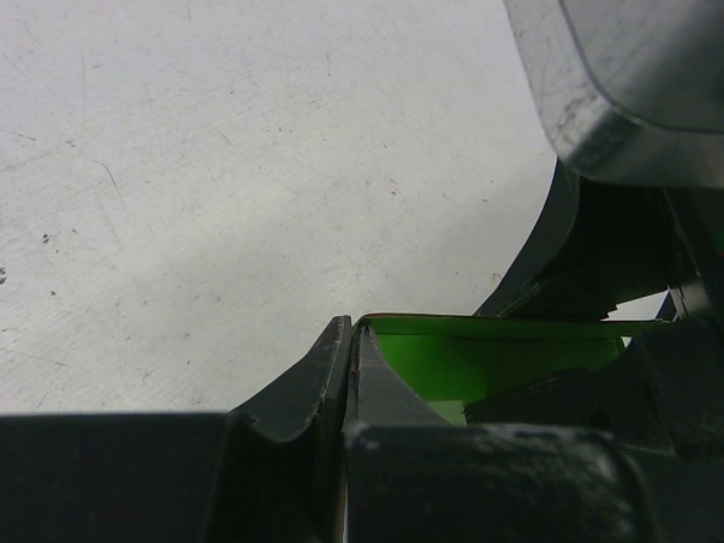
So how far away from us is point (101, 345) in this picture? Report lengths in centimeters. 20.6 centimeters, roughly.
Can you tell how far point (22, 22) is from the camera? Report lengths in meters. 0.271 meters, roughly.
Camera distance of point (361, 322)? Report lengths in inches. Approximately 5.6 inches.
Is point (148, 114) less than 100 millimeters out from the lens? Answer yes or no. no
